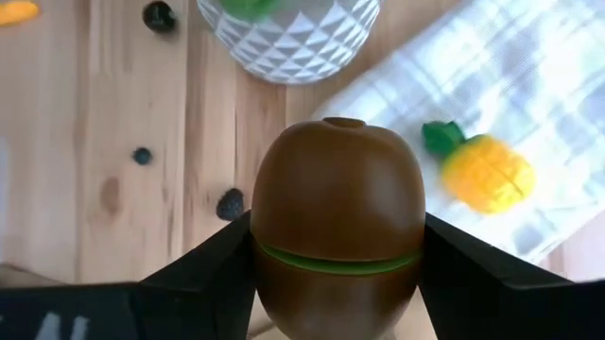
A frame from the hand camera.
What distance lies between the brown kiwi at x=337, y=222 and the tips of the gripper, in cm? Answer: Around 3.4 centimeters.
